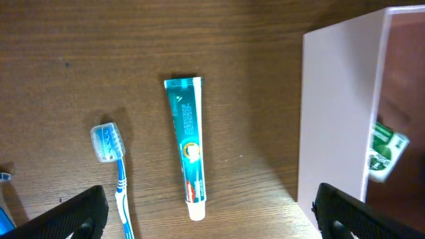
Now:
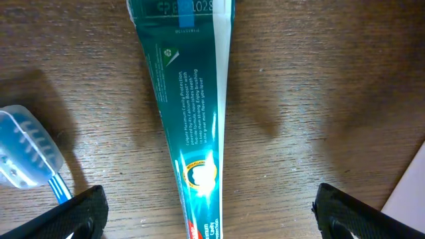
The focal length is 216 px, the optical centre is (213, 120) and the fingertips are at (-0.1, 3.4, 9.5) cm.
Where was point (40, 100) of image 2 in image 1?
[121, 121]
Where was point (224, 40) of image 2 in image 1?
[198, 93]
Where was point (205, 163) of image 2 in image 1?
[194, 144]
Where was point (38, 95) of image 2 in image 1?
[121, 118]
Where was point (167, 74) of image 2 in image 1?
[177, 105]
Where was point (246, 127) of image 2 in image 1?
[212, 131]
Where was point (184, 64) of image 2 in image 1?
[183, 101]
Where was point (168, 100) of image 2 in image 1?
[177, 115]
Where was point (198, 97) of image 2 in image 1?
[189, 114]
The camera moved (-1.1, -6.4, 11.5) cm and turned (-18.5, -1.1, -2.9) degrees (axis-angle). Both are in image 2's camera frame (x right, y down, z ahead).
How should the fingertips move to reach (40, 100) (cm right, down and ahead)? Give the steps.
In image 1: (121, 121)
Lens distortion: small
With the camera's turn undone = (121, 121) rotated by (18.5, 1.1, 2.9) degrees = (123, 44)
Parallax in x = 123 - 40 = 83 px
Pixels from centre = 123 - 213 = -90 px
Depth = (focal length * move right - pixels from centre * move ahead) / parallax = (216 * (-1.1) - (-90) * 11.5) / 83 = (-237.6 - (-1035)) / 83 = 797.4 / 83 = 9.6 cm
Right of the camera = (x - centre x) * depth / focal length = (40 - 213) * 9.6 / 216 = -7.7 cm
Down from the camera = (y - centre y) * depth / focal length = (100 - 120) * 9.6 / 216 = -0.9 cm
From the fingertips = (right, down, depth) - fingertips = (-7.7, -0.9, 9.6) - (-0.1, 3.4, 9.5) = (-7.6, -4.3, 0.1) cm
Between the fingers? no
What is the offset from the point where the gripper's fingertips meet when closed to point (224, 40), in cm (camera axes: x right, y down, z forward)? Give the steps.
In image 1: (198, 93)
Lens distortion: small, but the shift is too small to rely on once the turn is undone
Depth by eye: about 7.6 cm
Right of the camera = (x - centre x) * depth / focal length = (224 - 213) * 7.6 / 216 = 0.4 cm
Down from the camera = (y - centre y) * depth / focal length = (40 - 120) * 7.6 / 216 = -2.8 cm
From the fingertips = (right, down, depth) - fingertips = (0.4, -2.8, 7.6) - (-0.1, 3.4, 9.5) = (0.5, -6.2, -1.9) cm
Between the fingers? no
